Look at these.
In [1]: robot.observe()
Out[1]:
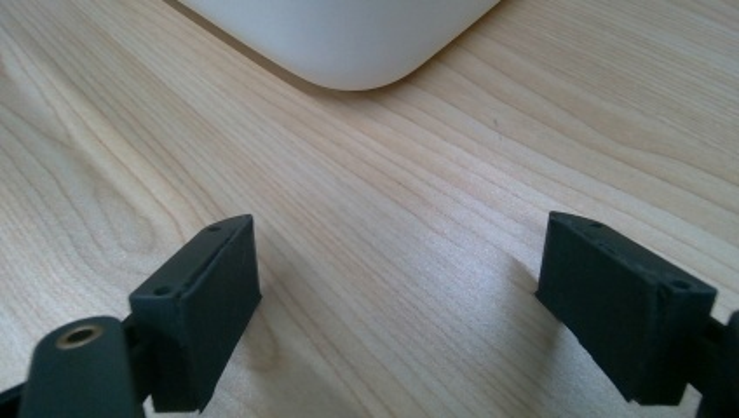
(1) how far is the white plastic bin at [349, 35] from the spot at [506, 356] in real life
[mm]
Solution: Somewhere around 103 millimetres.
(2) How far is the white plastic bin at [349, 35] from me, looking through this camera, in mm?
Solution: 118 millimetres, roughly.
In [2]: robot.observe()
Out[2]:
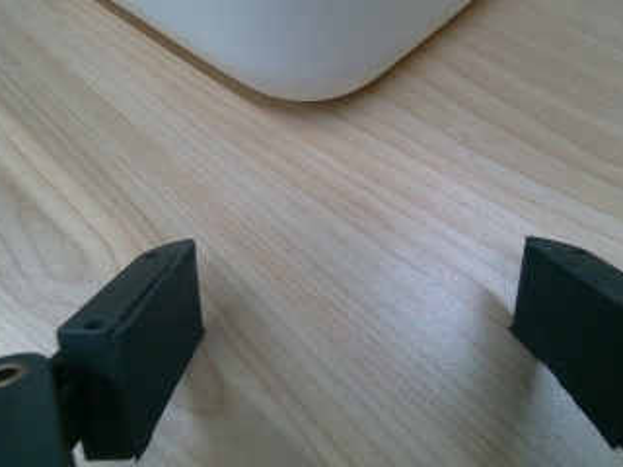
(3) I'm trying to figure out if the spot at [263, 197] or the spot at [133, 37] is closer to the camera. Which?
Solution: I'd say the spot at [263, 197].
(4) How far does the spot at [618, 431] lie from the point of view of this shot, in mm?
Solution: Approximately 63 millimetres.
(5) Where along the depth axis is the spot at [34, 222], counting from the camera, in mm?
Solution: It's about 119 millimetres away.
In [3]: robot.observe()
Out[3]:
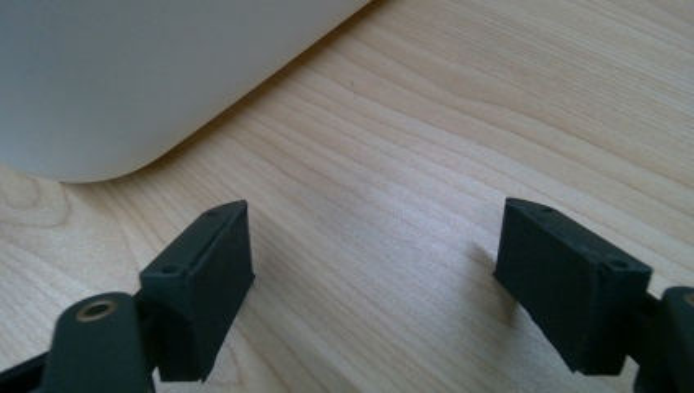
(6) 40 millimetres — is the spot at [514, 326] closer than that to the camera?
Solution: no
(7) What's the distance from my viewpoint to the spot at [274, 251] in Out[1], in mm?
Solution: I'd estimate 109 millimetres.
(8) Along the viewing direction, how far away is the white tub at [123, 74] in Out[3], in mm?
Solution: The camera is 89 millimetres from the white tub at [123, 74] in Out[3].
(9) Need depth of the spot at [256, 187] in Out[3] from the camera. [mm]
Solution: Its depth is about 119 millimetres.
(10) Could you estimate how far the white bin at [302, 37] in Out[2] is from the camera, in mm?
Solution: It's 118 millimetres away.
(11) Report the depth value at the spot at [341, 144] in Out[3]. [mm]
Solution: About 129 millimetres from the camera.
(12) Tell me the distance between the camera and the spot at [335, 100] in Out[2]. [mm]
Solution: About 140 millimetres from the camera.
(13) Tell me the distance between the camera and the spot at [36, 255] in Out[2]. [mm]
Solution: Its depth is about 114 millimetres.
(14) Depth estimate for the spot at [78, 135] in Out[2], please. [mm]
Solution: Looks like 134 millimetres.
